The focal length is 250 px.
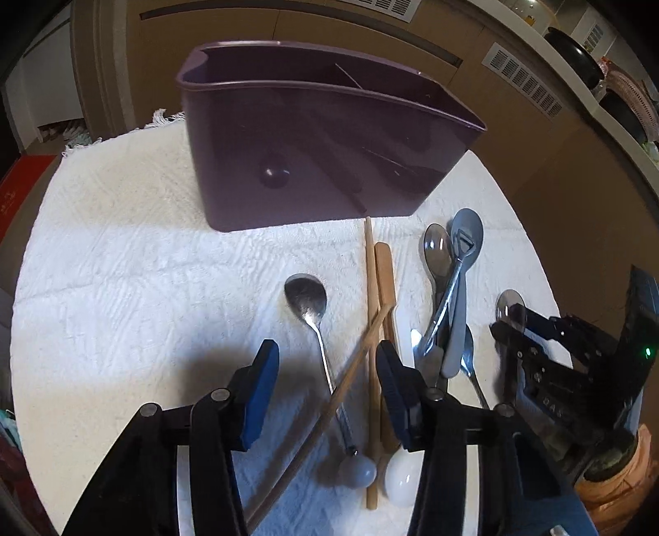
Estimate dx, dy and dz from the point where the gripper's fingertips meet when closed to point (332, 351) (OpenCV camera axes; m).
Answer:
(0.003, 0.007, 0.016)

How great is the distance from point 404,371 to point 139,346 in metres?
0.14

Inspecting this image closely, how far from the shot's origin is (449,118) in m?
0.11

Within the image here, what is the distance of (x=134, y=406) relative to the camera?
0.10 metres

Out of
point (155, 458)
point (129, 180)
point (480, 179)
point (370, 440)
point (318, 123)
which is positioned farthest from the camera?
point (480, 179)

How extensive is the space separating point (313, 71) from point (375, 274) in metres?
0.15

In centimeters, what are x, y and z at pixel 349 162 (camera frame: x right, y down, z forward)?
(1.2, -6.7, 13.4)

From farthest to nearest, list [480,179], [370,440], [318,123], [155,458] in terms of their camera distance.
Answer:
[480,179], [370,440], [318,123], [155,458]

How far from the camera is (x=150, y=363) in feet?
0.37

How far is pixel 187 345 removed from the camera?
125 millimetres

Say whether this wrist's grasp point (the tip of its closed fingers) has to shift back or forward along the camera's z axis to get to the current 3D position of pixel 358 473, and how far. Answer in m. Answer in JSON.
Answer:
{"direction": "back", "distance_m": 0.027}

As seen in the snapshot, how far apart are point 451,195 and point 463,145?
125 mm

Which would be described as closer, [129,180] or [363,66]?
[363,66]

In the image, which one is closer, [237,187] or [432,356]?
[237,187]

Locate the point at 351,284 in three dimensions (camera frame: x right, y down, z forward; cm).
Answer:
(1.6, 0.3, 16.9)

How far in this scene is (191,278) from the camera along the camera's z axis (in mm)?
141

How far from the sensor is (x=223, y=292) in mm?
143

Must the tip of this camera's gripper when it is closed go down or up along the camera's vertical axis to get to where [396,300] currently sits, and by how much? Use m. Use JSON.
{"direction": "up", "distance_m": 0.021}

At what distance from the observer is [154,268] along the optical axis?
0.14 metres

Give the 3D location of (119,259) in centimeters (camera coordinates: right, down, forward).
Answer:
(-14.2, -1.4, 13.0)

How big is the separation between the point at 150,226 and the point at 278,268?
0.329 ft

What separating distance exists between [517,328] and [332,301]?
17.4 centimetres

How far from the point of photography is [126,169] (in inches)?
6.21

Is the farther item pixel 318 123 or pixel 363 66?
pixel 363 66

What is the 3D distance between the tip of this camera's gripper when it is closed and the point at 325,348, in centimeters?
1.7

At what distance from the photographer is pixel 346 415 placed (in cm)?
13.2

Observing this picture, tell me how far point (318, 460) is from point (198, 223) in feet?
0.56
